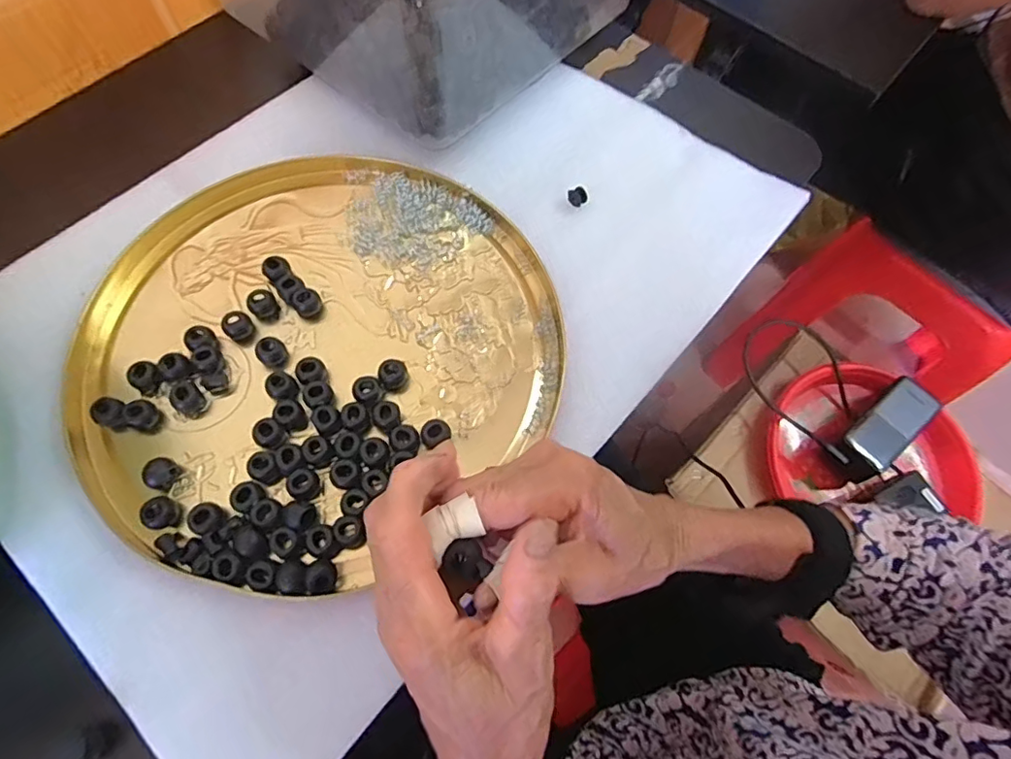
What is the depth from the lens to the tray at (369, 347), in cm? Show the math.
Edge pixels: (61, 386), (564, 386)
Physical size parallel to the image plane ≈ 32.3 cm
Apparent size = 564 − 61 = 503 px
Focal length ≈ 540 px
Depth = focal length × physical size / apparent size = 540 × 32.3 / 503 = 34.7 cm
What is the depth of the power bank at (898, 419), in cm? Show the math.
Edge pixels: (925, 389), (860, 458)
Physical size parallel to the image plane ≈ 10.3 cm
Apparent size = √((925 − 860)² + (458 − 389)²) = 95 px
Depth = focal length × physical size / apparent size = 540 × 10.3 / 95 = 58.5 cm
